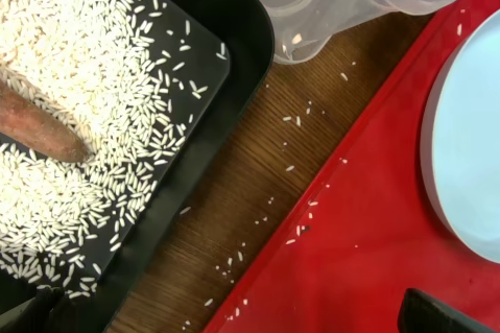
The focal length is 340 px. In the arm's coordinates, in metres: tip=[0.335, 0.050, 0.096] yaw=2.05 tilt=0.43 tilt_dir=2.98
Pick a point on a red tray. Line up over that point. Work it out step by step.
Red tray: at (322, 286)
Spot straight below the gripper: (186, 224)
Error right in the image ≈ 0.090 m
Error up in the image ≈ -0.047 m
Image right, in the arm's axes = (cos(yaw), sin(yaw)) = (cos(2.05), sin(2.05)) = (-0.461, 0.887)
Image up, in the arm's axes = (-sin(yaw), cos(yaw)) = (-0.887, -0.461)
Move = error right · image right + error up · image up = 0.090 · (-0.461, 0.887) + (-0.047) · (-0.887, -0.461) = (0.000, 0.101) m
Target = tip + move = (0.335, 0.050) + (0.000, 0.101) = (0.335, 0.151) m
Length of the move = √(0.000² + 0.101²) = 0.101 m
Lined up before the move (within 0.02 m)? 0.101 ≥ 0.02, so no
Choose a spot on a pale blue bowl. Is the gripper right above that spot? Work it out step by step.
Pale blue bowl: at (495, 150)
Spot straight below the gripper: (186, 224)
Error right in the image ≈ 0.228 m
Error up in the image ≈ 0.045 m
Image right, in the arm's axes = (cos(yaw), sin(yaw)) = (cos(2.05), sin(2.05)) = (-0.461, 0.887)
Image up, in the arm's axes = (-sin(yaw), cos(yaw)) = (-0.887, -0.461)
Move = error right · image right + error up · image up = 0.228 · (-0.461, 0.887) + 0.045 · (-0.887, -0.461) = (-0.145, 0.181) m
Target = tip + move = (0.335, 0.050) + (-0.145, 0.181) = (0.190, 0.231) m
Length of the move = √((-0.145)² + 0.181²) = 0.232 m
Lined up (within 0.02 m)? 0.232 ≥ 0.02, so no
